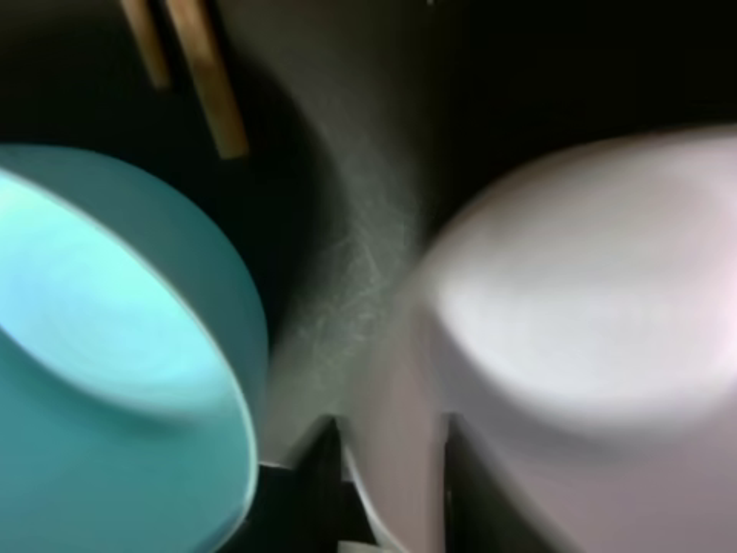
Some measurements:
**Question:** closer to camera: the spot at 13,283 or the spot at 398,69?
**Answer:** Depth-wise, of the spot at 13,283 and the spot at 398,69, the nearer is the spot at 398,69.

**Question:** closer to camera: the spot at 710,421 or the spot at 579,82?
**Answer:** Depth-wise, of the spot at 710,421 and the spot at 579,82, the nearer is the spot at 579,82.

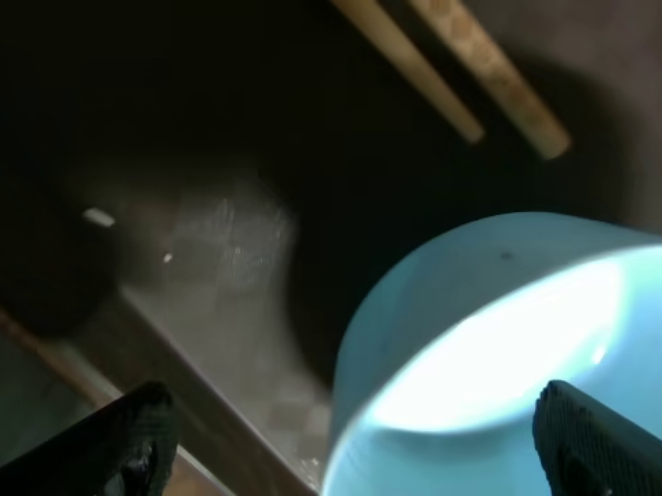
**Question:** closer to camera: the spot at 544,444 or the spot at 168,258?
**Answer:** Depth-wise, of the spot at 544,444 and the spot at 168,258, the nearer is the spot at 544,444.

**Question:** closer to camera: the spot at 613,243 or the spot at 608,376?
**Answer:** Depth-wise, of the spot at 613,243 and the spot at 608,376, the nearer is the spot at 613,243.

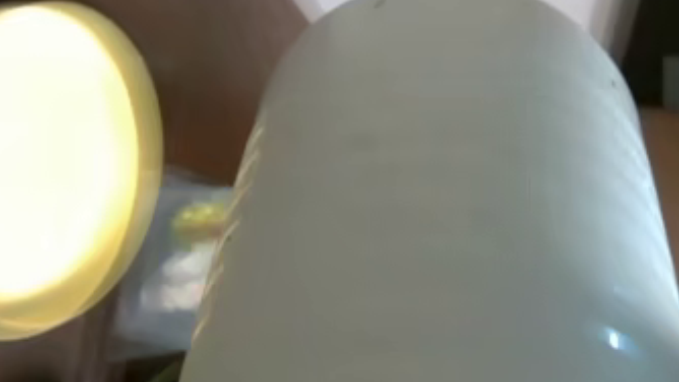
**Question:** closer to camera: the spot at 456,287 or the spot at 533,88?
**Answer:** Depth-wise, of the spot at 456,287 and the spot at 533,88, the nearer is the spot at 456,287.

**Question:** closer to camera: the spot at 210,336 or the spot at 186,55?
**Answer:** Depth-wise, of the spot at 210,336 and the spot at 186,55, the nearer is the spot at 210,336.

